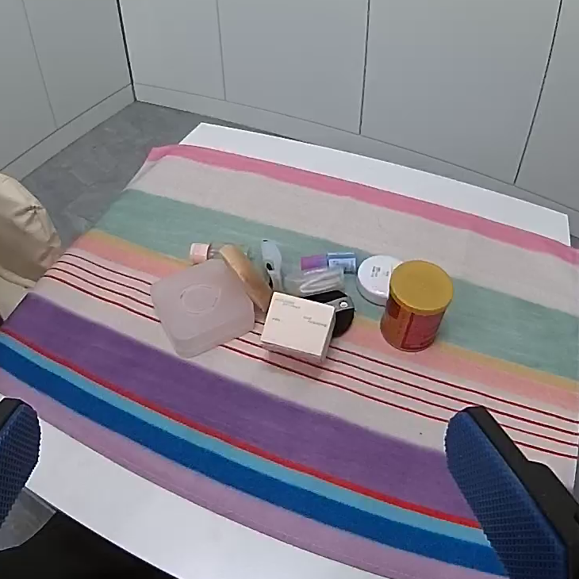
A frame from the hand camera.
Which is narrower in reality: the white box @ [300, 328] or the frosted square container @ [200, 313]?
A: the frosted square container B: the white box
B
which direction does the white box @ [300, 328] need to be dragged to reach the gold lid, right or left?
A: left B: right
B
To get to the striped cloth @ [237, 417] in this view, which way must the gold lid slide, left or right?
A: right B: left
B
The gold lid stays where it is. Does the frosted square container @ [200, 313] need to be moved left or right to reach it?
A: left B: right
B
In image coordinates, must the striped cloth @ [237, 417] move up or down to reach the white box @ [300, 328]?
A: down B: up
B
Judging by the image, which way, down or up, should the gold lid go to reach the striped cloth @ [237, 417]?
A: down B: up
A
